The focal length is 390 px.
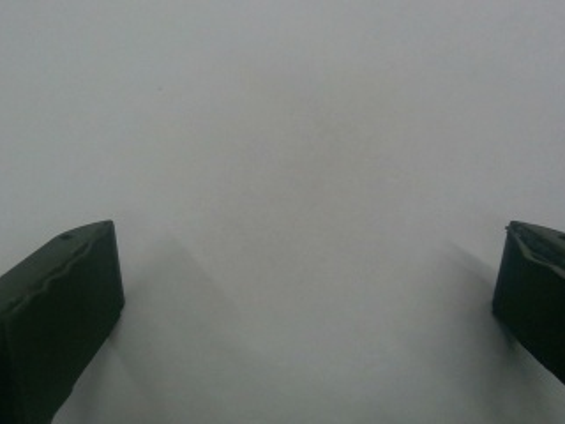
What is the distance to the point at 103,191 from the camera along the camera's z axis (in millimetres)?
110

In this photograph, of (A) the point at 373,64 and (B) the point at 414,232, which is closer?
(B) the point at 414,232

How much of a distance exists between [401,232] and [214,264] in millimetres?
52

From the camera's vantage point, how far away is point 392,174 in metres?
0.114

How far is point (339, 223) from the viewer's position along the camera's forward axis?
107 mm

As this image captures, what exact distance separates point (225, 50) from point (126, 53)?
0.035 meters

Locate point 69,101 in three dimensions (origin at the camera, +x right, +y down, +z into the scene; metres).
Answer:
(-0.070, -0.037, 0.124)

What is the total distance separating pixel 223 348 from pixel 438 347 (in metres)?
0.052

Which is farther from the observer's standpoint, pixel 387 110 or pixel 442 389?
pixel 387 110

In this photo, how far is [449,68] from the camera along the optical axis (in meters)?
0.133

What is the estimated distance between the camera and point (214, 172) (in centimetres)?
11.4

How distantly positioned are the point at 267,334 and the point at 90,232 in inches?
1.85

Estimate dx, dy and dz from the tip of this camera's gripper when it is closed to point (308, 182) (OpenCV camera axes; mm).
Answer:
(1, -15, 0)

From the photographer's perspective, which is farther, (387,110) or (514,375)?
(387,110)

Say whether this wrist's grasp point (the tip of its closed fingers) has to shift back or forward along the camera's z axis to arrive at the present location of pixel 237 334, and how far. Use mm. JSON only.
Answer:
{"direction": "back", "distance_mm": 19}

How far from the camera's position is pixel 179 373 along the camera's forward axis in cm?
9.0

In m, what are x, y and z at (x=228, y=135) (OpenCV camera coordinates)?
(-0.017, -0.024, 0.119)

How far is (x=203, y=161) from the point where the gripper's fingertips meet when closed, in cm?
3.7

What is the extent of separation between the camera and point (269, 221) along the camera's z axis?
0.107m

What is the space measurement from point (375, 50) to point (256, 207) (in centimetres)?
7.5

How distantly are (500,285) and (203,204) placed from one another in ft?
0.249

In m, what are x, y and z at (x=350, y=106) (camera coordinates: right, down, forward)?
(0.022, -0.034, 0.125)

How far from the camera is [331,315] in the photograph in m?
0.096

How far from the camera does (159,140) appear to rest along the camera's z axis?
11.8 centimetres

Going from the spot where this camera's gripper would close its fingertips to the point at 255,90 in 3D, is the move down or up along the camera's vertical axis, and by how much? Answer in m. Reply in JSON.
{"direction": "up", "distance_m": 0.047}
